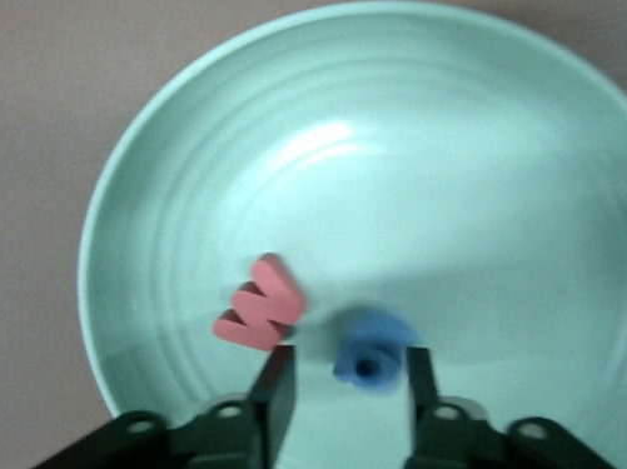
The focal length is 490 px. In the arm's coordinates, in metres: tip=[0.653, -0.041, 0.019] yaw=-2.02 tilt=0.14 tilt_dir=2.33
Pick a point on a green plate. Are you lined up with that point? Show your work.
Green plate: pixel (501, 125)
Going straight down, the gripper lands at: (352, 375)
Error right in the picture ~ 0.050 m
Error up in the picture ~ 0.086 m
Picture right, in the arm's axes = (cos(yaw), sin(yaw)) = (cos(-2.02), sin(-2.02)) = (-0.434, -0.901)
Picture up, in the arm's axes = (-sin(yaw), cos(yaw)) = (0.901, -0.434)
Move = error right * picture right + error up * picture up = 0.050 * (-0.434, -0.901) + 0.086 * (0.901, -0.434) = (0.056, -0.082) m
New position = tip + move = (0.653, -0.041) + (0.056, -0.082) = (0.709, -0.123) m
Length of the move = sqrt(0.056**2 + (-0.082)**2) = 0.099 m
Lined up (within 0.02 m)? 0.099 >= 0.02, so no
